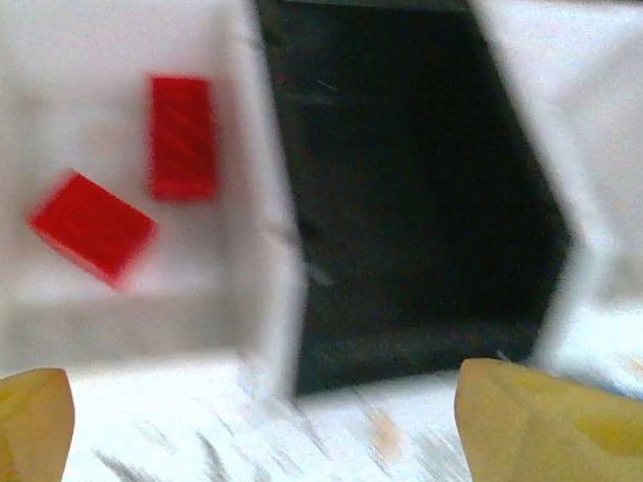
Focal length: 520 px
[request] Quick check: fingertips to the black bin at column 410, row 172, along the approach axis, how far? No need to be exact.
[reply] 21 cm
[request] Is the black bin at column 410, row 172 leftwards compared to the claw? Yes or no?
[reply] no
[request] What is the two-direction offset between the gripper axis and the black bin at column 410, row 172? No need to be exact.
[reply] right 9 cm, then down 5 cm
